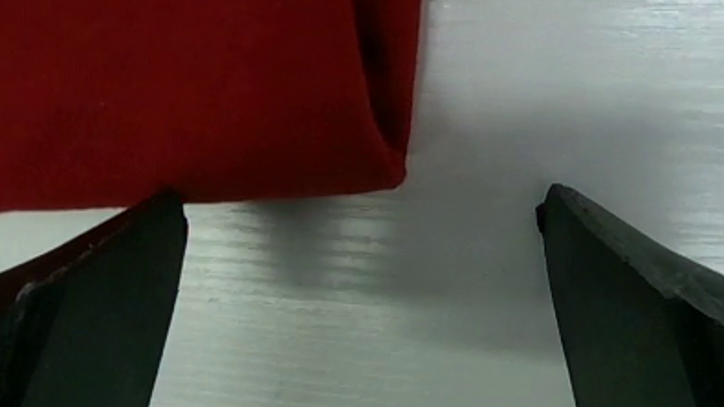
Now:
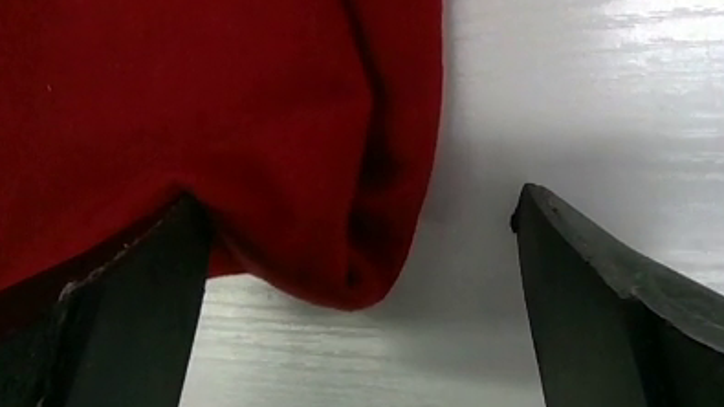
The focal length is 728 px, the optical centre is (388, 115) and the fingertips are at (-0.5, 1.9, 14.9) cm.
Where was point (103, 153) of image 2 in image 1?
[74, 32]
